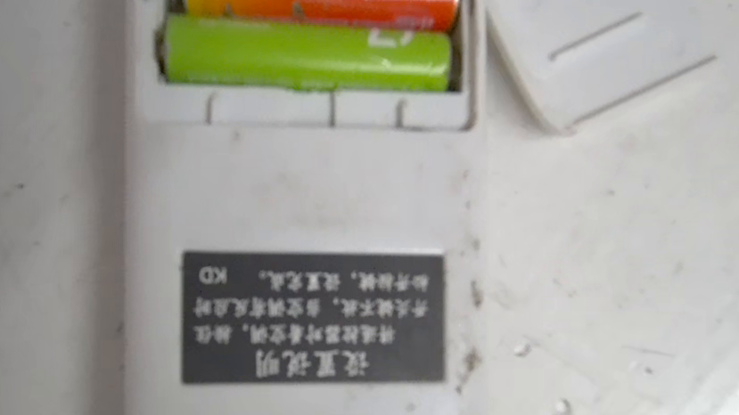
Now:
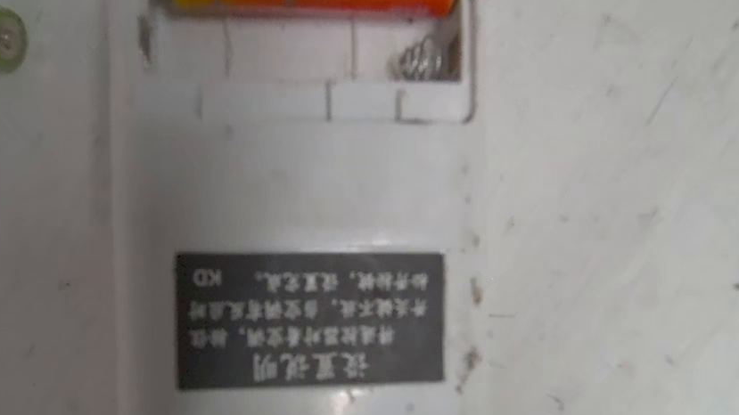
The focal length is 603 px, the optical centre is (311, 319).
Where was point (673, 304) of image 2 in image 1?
out of view
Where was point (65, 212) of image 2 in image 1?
hidden
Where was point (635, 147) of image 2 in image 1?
out of view
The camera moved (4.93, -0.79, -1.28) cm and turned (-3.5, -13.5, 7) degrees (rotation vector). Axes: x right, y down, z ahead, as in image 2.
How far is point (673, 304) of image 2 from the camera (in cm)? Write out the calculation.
In image 1: out of view, so can't triangulate
Estimated depth ≈ 8.9 cm
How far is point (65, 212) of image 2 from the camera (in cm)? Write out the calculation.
In image 1: hidden, so can't triangulate
Estimated depth ≈ 12.1 cm
